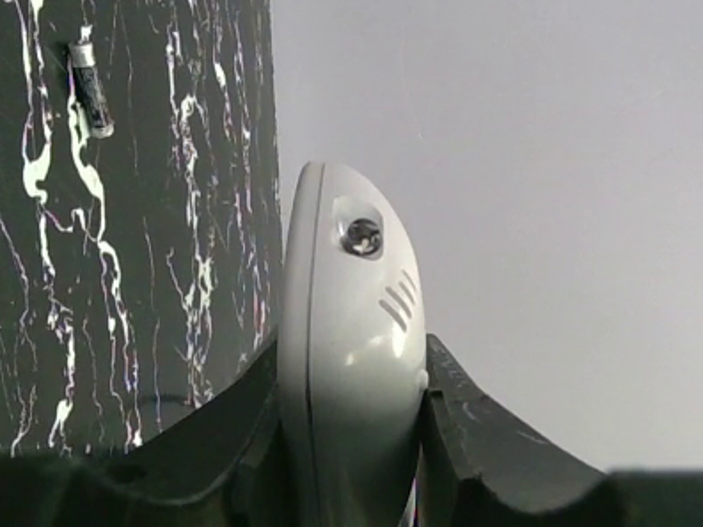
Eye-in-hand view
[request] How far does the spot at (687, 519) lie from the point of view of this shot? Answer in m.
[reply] 0.032 metres
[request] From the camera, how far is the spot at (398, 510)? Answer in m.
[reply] 0.106 metres
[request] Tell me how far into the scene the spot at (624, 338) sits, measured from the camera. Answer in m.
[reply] 0.769 metres
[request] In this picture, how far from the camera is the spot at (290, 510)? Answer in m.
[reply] 0.089 metres
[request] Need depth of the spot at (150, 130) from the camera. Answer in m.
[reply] 0.389 metres
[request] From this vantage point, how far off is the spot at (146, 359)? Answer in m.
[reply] 0.382 metres
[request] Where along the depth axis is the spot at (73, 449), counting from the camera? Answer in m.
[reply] 0.304 metres
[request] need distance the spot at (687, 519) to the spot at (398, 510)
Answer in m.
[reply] 0.078 metres
